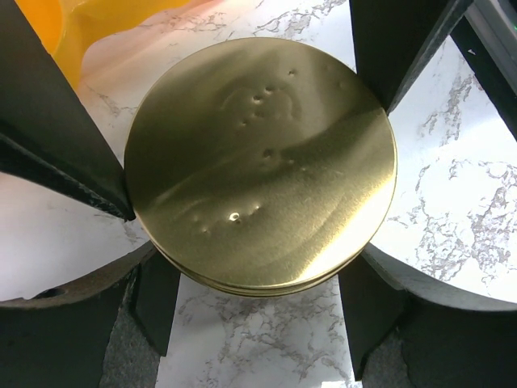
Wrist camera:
<question>Do you know how wide the round gold lid is? [millimeters] No need to be exact. Number only.</question>
<answer>80</answer>
<question>The round gold lid @ <261, 153> from the yellow scoop @ <67, 26>, distance? [millimeters] No need to be exact. Number only.</question>
<answer>108</answer>
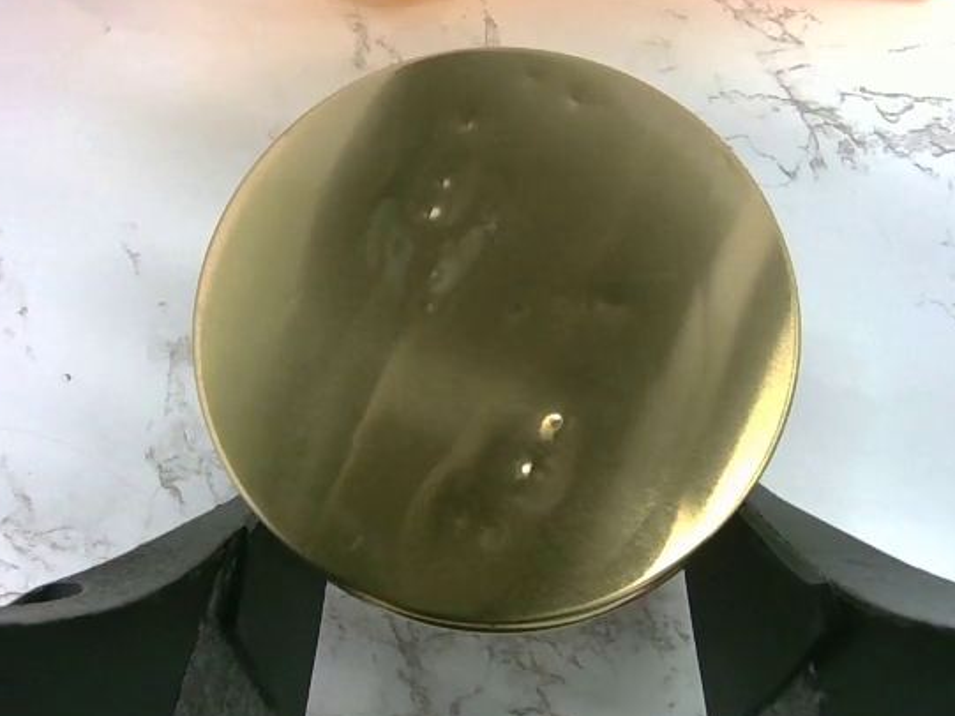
<question>Do you know how wide the round gold metal tin is? [millimeters] No need to be exact. Number only.</question>
<answer>80</answer>
